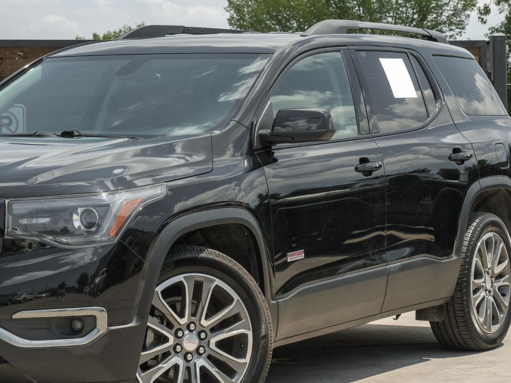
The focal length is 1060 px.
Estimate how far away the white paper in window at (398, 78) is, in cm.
637.9
